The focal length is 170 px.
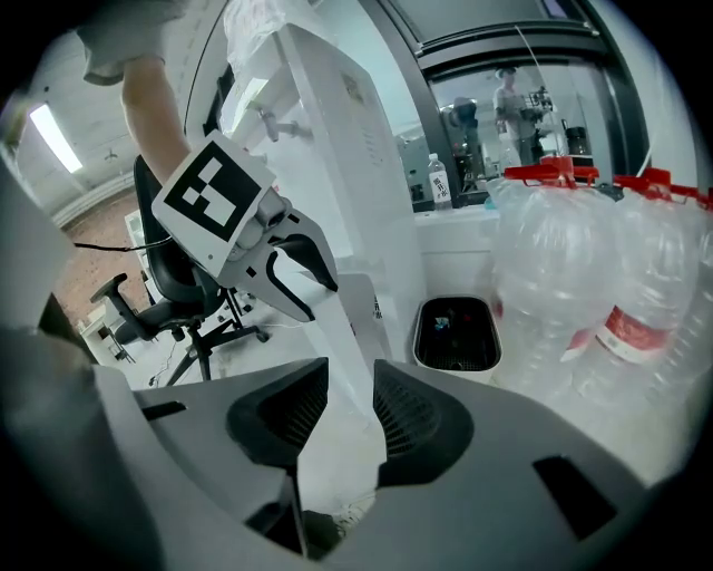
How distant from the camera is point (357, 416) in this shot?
0.389 metres

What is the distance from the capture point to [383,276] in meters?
0.288

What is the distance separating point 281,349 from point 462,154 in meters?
1.251

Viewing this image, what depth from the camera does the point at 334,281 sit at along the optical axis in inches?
8.48

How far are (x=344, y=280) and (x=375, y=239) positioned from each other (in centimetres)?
22.2

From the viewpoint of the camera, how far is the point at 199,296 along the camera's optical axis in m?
0.541

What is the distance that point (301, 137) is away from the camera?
0.719 ft

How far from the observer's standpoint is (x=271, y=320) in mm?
1013

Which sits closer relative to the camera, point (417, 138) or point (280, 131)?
point (280, 131)

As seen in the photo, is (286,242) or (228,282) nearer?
(228,282)

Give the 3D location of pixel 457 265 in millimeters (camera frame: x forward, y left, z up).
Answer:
(482, -324, 46)

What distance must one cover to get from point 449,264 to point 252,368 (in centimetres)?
91.3

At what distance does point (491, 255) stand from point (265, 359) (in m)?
0.966

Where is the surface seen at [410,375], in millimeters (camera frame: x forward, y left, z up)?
(81, -30, -51)

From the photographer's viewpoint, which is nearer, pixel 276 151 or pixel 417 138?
pixel 276 151

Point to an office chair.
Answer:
(166, 301)

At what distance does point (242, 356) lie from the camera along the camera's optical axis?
0.750 meters

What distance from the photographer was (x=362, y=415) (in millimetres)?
389
